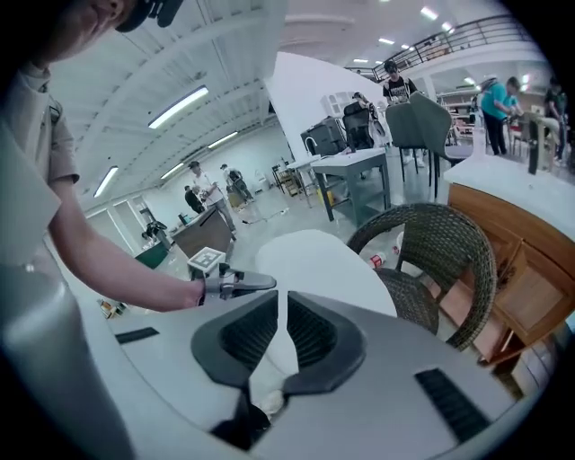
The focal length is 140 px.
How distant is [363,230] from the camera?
0.538 m

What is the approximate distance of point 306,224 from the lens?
1.978 meters

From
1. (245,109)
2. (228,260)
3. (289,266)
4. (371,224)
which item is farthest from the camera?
(245,109)

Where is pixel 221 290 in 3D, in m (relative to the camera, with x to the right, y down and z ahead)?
(-0.123, 0.123, 0.233)

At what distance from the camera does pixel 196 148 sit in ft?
13.844

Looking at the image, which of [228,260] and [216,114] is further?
[216,114]

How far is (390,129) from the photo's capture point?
976 millimetres

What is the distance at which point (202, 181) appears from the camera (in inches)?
90.73

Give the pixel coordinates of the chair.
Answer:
(439, 252)

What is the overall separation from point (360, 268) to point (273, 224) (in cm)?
221.5

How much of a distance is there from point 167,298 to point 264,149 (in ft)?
18.963

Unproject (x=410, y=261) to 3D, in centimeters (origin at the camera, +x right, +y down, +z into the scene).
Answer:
(52.3, 14.8, 44.3)

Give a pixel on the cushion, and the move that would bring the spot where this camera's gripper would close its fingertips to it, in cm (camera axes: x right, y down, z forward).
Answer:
(323, 265), offset (9.6, 3.7, 19.5)

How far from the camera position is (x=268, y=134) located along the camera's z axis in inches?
186.79

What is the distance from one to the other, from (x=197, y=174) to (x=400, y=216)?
2.951 meters

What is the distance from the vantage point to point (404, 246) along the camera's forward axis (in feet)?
1.489

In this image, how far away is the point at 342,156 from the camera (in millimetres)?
1186

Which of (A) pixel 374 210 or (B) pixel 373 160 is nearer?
(B) pixel 373 160

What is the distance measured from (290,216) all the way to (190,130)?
151.00 inches
